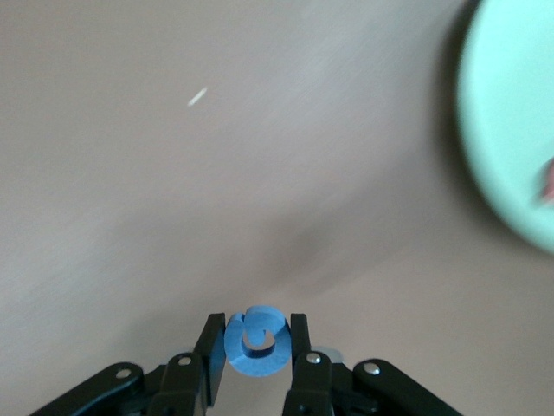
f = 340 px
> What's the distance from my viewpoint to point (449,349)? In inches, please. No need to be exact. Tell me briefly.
In camera coordinates, point (449,349) has a depth of 9 inches.
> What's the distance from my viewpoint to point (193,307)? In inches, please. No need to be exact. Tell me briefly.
In camera coordinates, point (193,307) has a depth of 8 inches.
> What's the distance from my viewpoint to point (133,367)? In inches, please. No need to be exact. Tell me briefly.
In camera coordinates, point (133,367) has a depth of 4 inches.
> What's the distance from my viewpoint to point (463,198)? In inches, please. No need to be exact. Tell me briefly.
In camera coordinates, point (463,198) has a depth of 8 inches.
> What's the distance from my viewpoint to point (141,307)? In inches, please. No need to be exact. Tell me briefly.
In camera coordinates, point (141,307) has a depth of 8 inches.
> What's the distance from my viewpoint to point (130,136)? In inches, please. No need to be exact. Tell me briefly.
In camera coordinates, point (130,136) has a depth of 8 inches.
